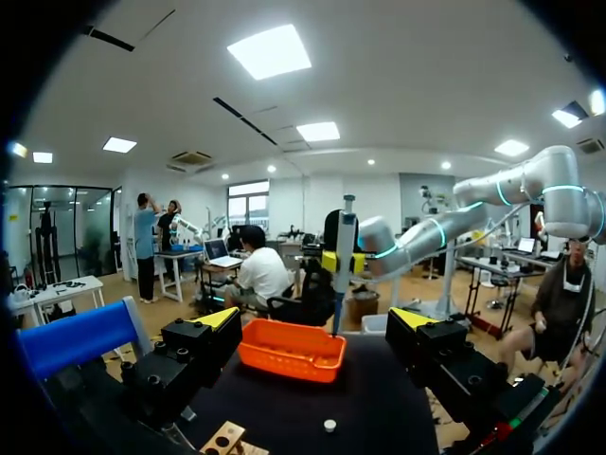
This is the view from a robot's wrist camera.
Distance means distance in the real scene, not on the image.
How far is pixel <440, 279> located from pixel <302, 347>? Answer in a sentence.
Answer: The estimated distance from pixel <302, 347> to pixel <440, 279> is 4.20 m.
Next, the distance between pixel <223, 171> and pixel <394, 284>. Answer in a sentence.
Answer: From pixel <223, 171> to pixel <394, 284> it is 4.45 m.
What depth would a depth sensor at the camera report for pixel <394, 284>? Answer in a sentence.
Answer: Pixel <394, 284> appears at a camera distance of 1.74 m.
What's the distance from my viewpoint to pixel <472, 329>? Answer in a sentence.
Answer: The picture puts pixel <472, 329> at a depth of 1.56 m.
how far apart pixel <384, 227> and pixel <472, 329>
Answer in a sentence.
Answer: The distance of pixel <384, 227> from pixel <472, 329> is about 2.21 m.
